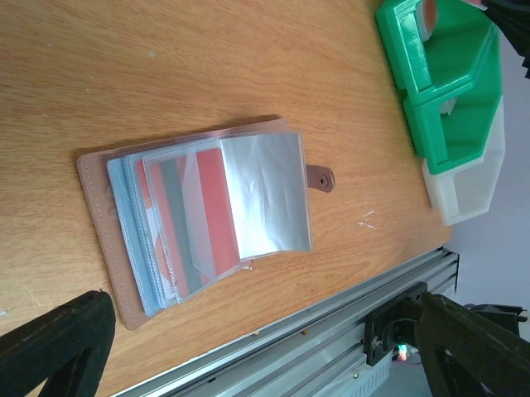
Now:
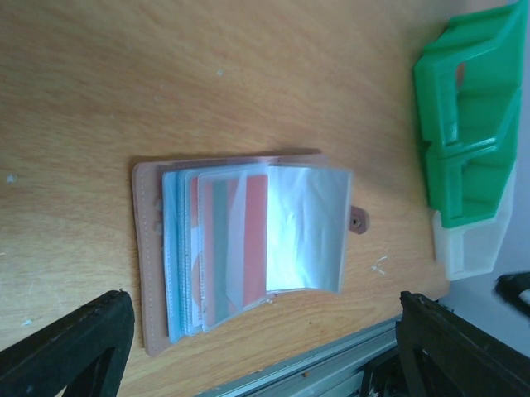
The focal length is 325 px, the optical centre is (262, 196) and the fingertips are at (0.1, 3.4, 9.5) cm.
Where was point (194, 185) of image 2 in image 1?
[140, 168]
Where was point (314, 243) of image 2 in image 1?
[279, 207]
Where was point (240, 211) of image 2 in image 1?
[195, 186]
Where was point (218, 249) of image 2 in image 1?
[178, 225]
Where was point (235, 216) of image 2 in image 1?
[189, 192]
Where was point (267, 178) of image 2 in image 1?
[220, 151]
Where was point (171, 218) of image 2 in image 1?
[123, 203]
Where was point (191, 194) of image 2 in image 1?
[139, 177]
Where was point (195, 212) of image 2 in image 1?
[146, 193]
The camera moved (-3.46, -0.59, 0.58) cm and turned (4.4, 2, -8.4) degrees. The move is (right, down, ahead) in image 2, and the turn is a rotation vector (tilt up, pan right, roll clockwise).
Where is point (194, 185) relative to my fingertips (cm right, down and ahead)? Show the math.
In image 1: (140, 168)
Lens distortion: small
Corrected for the turn = (140, 168) rotated by (-4.4, -2, 8.4) degrees = (131, 174)
Disparity in x = 131 - 194 = -63 px
Pixels from centre = 131 - 262 = -131 px
Depth = (focal length · move right - pixels from centre · move ahead) / disparity = (325 · (-3.46) - (-131) · 0.58) / (-63) = (-1124.5 - (-75.98)) / (-63) = -1048.52 / (-63) = 16.6 cm
Right of the camera = (x - centre x) · depth / focal length = (194 - 262) · 16.6 / 325 = -3.5 cm
Down from the camera = (y - centre y) · depth / focal length = (185 - 196) · 16.6 / 325 = -0.6 cm
Offset = (right, down, depth) - fingertips = (-3.5, -0.6, 16.6) - (0.1, 3.4, 9.5) = (-3.6, -4.0, 7.1) cm
Between the fingers? no
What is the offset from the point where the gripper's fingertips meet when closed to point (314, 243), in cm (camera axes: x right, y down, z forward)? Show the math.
In image 1: (279, 207)
Lens distortion: small
Corrected for the turn = (279, 207) rotated by (-4.4, -2, 8.4) degrees = (264, 234)
Disparity in x = 264 - 314 = -50 px
Pixels from centre = 264 - 262 = 2 px
Depth = (focal length · move right - pixels from centre · move ahead) / disparity = (325 · (-3.46) - 2 · 0.58) / (-50) = (-1124.5 - 1.16) / (-50) = -1125.66 / (-50) = 22.5 cm
Right of the camera = (x - centre x) · depth / focal length = (314 - 262) · 22.5 / 325 = 3.6 cm
Down from the camera = (y - centre y) · depth / focal length = (243 - 196) · 22.5 / 325 = 3.3 cm
Offset = (right, down, depth) - fingertips = (3.6, 3.3, 22.5) - (0.1, 3.4, 9.5) = (3.5, -0.1, 13.0) cm
Between the fingers? no
